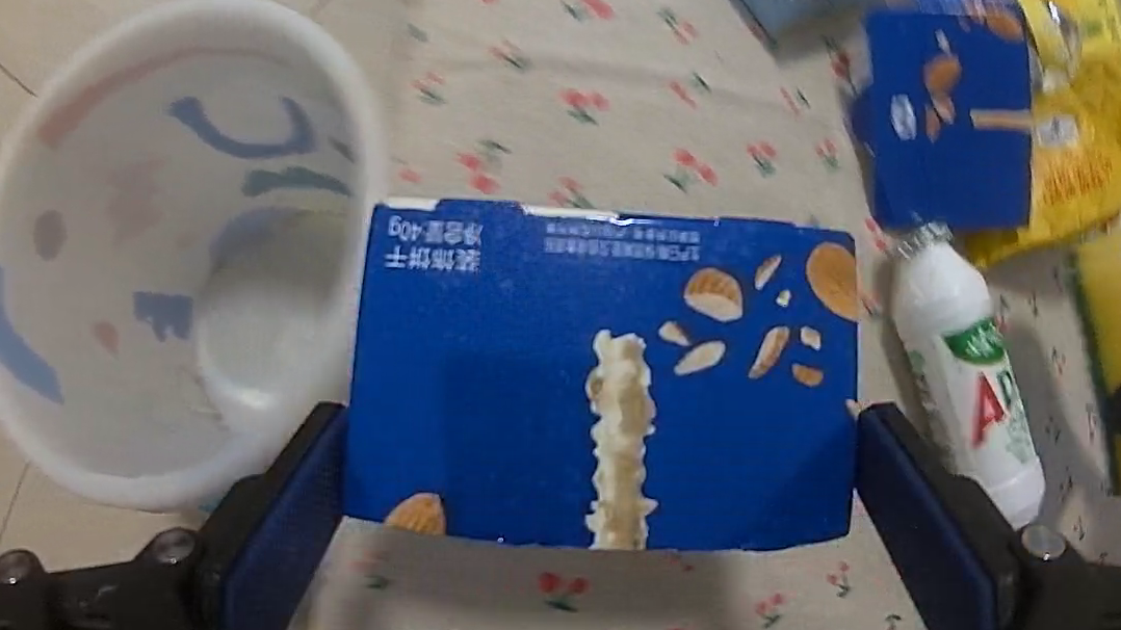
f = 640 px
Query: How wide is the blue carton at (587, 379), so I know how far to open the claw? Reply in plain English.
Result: Just about 56mm.
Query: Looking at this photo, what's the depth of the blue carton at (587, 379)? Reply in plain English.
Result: Depth: 103mm.
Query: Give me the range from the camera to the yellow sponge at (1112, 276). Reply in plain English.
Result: Looks like 159mm.
